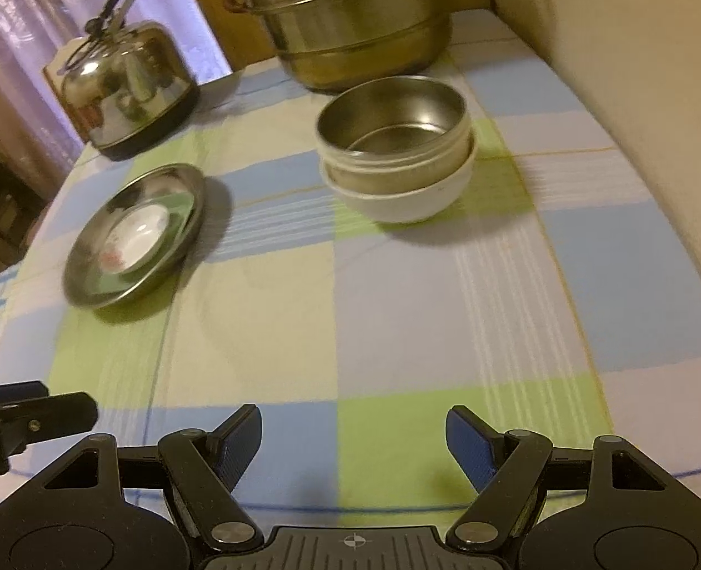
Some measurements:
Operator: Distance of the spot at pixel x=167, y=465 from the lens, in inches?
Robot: The spot at pixel x=167, y=465 sits about 3in away.
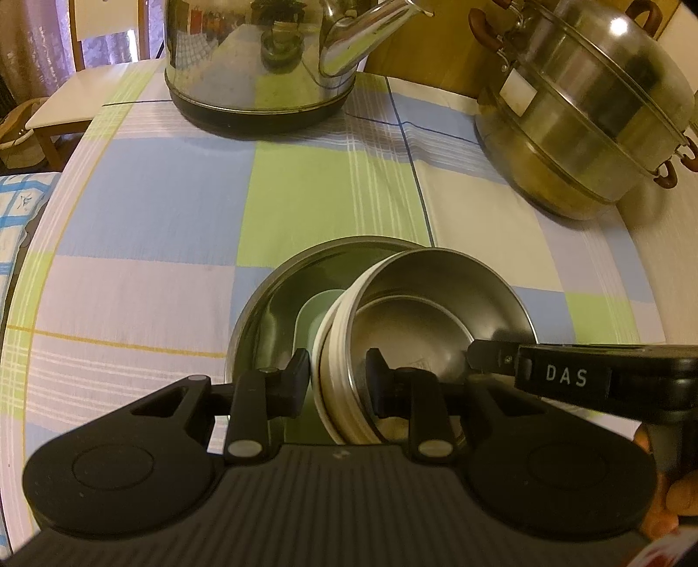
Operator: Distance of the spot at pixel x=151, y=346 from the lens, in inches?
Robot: The spot at pixel x=151, y=346 sits about 8in away.
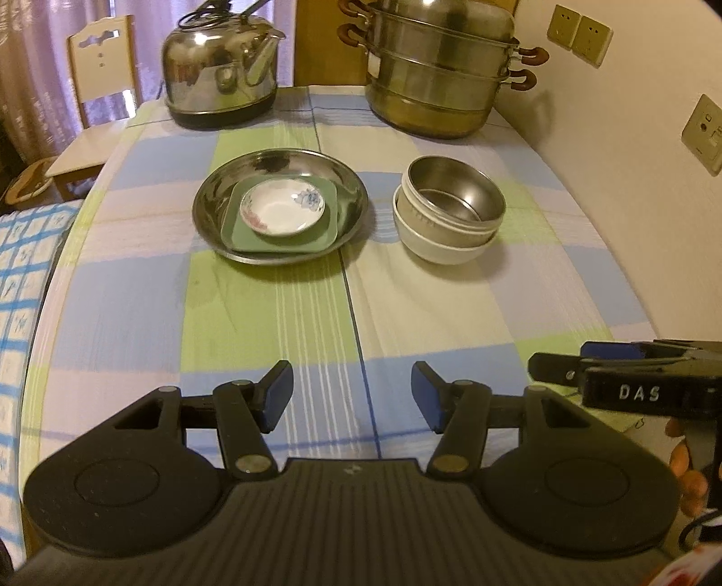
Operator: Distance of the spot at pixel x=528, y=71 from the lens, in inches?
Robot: The spot at pixel x=528, y=71 sits about 19in away.
